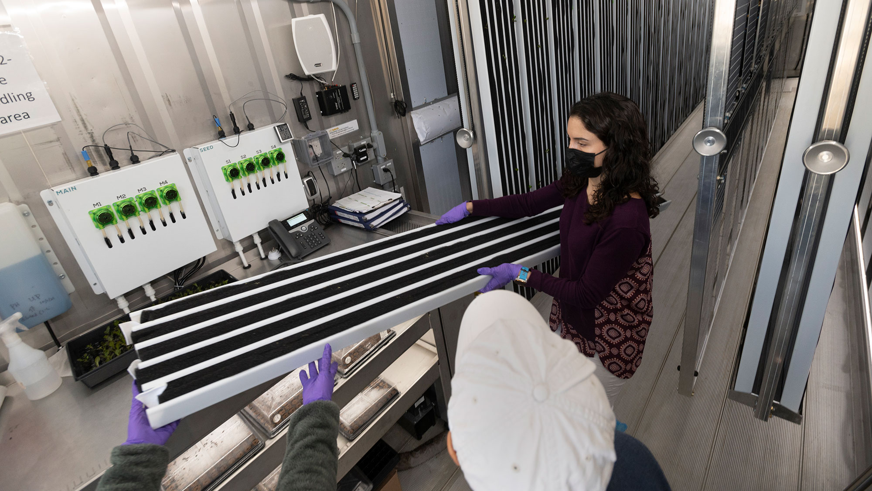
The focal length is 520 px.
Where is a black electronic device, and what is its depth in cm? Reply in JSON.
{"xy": [298, 234], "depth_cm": 166.1}
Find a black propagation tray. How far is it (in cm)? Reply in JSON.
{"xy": [131, 353], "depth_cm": 118.6}
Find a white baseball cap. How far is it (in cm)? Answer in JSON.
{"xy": [526, 403], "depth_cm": 60.8}
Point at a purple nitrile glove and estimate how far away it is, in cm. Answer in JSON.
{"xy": [143, 425], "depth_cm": 92.9}
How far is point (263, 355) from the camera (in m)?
0.982
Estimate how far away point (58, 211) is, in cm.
121.5
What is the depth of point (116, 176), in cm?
128.3
